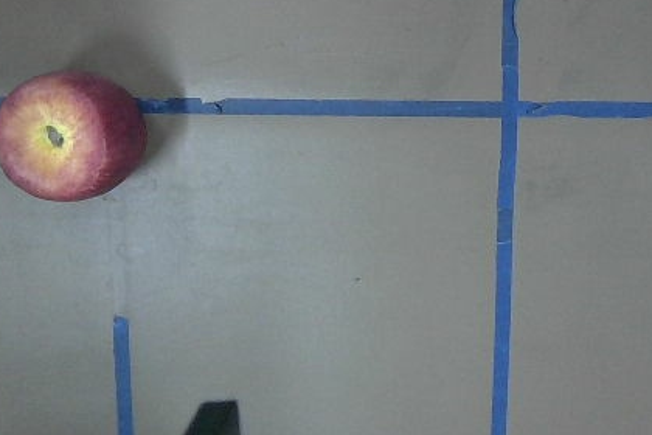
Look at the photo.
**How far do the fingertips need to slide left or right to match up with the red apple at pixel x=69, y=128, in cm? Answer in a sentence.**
Measured sideways from the fingers, the position of the red apple at pixel x=69, y=128 is 19 cm left.

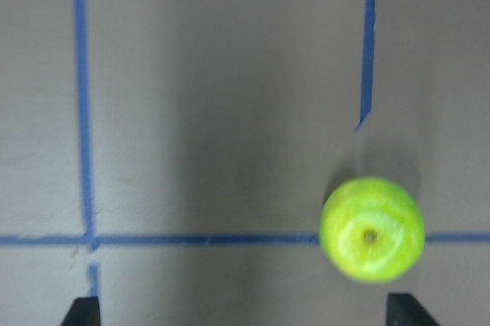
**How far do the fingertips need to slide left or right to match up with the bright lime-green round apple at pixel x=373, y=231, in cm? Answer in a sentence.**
Measured sideways from the fingers, the position of the bright lime-green round apple at pixel x=373, y=231 is 12 cm right.

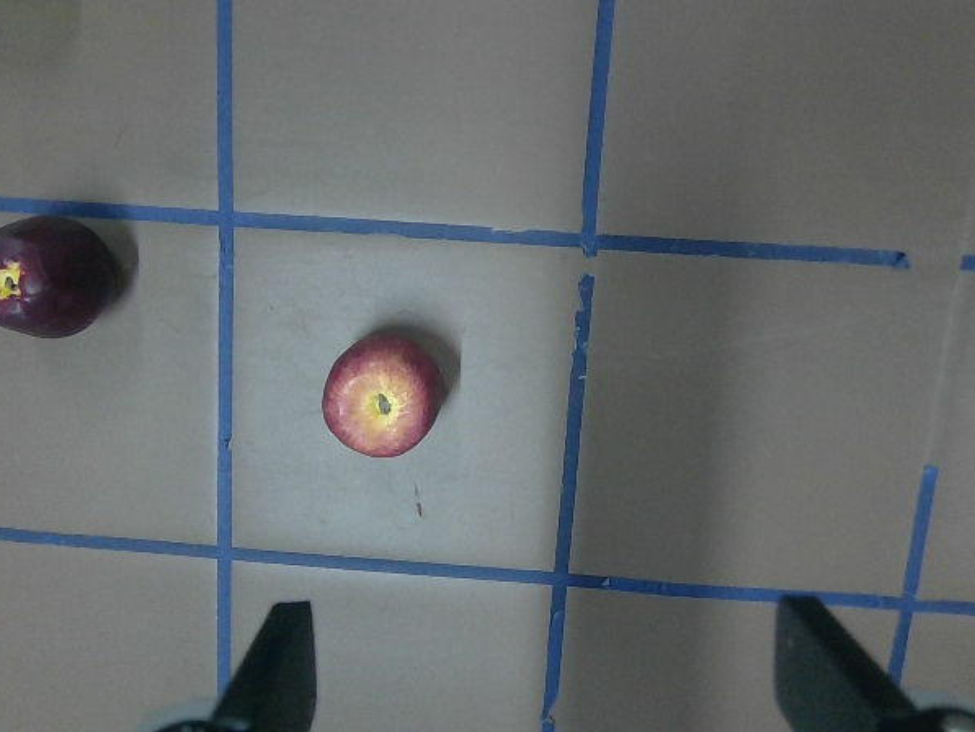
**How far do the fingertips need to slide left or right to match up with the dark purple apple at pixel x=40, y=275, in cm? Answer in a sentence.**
Measured sideways from the fingers, the position of the dark purple apple at pixel x=40, y=275 is 28 cm left.

